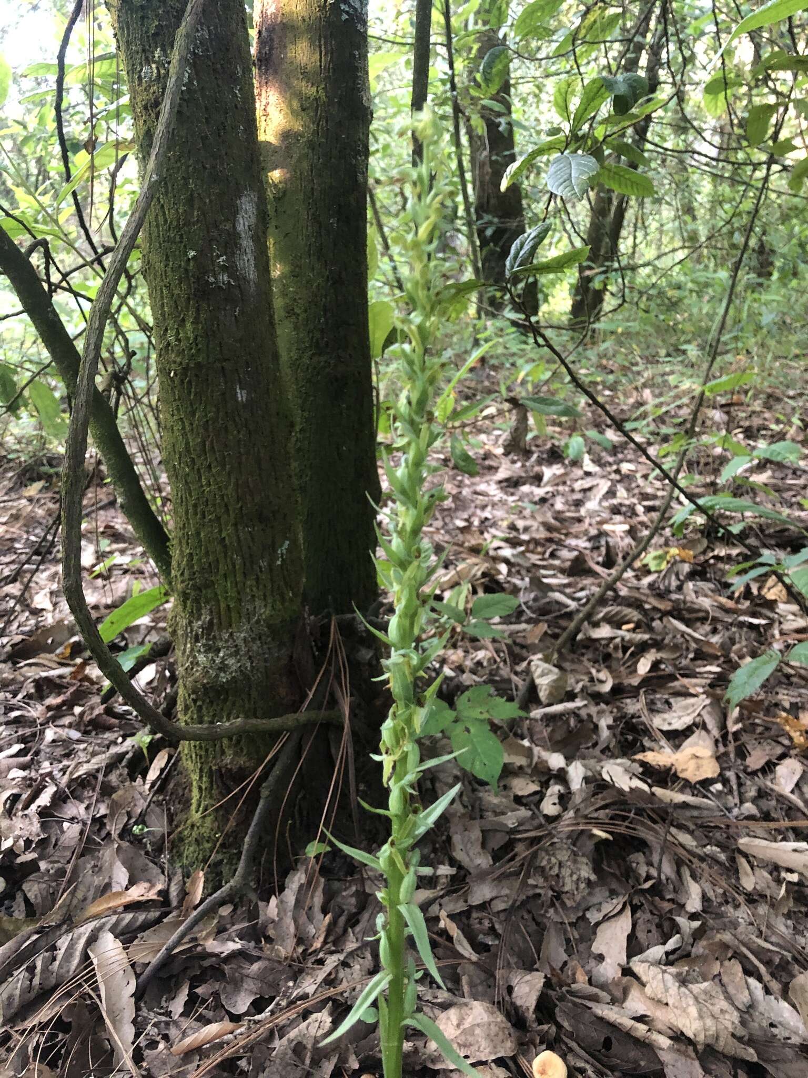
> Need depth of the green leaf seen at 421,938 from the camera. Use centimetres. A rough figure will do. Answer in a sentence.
From where the picture was taken, the green leaf seen at 421,938 is about 39 centimetres away.
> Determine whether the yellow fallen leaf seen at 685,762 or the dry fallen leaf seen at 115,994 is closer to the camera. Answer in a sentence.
Comparing how far the yellow fallen leaf seen at 685,762 and the dry fallen leaf seen at 115,994 are from the camera, the nearer is the dry fallen leaf.
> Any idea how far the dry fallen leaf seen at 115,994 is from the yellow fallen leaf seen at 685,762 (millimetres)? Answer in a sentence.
Going straight from the dry fallen leaf seen at 115,994 to the yellow fallen leaf seen at 685,762 covers 510 millimetres.
